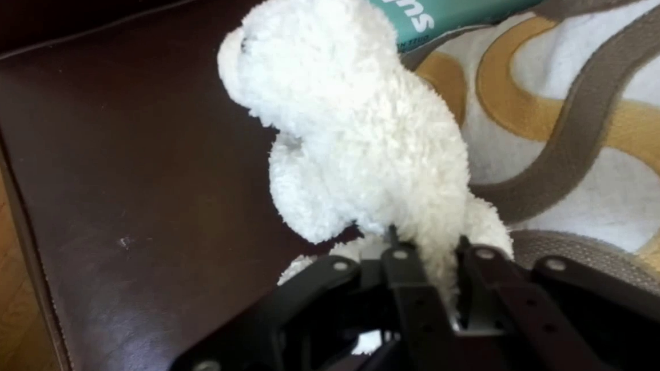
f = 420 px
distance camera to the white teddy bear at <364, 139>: 14.9 cm
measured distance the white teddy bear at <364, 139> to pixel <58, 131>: 28.1 cm
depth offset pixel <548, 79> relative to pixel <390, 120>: 5.8 cm
